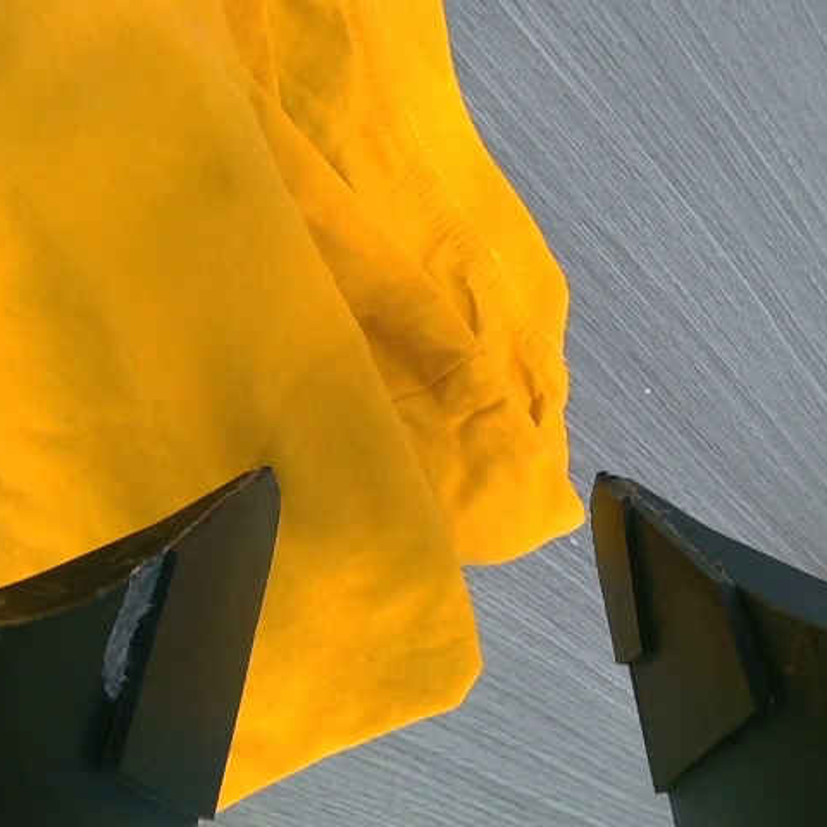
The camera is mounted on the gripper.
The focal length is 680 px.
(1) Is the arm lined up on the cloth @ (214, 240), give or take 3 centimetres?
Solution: no
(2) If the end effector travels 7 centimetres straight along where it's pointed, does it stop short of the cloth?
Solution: no
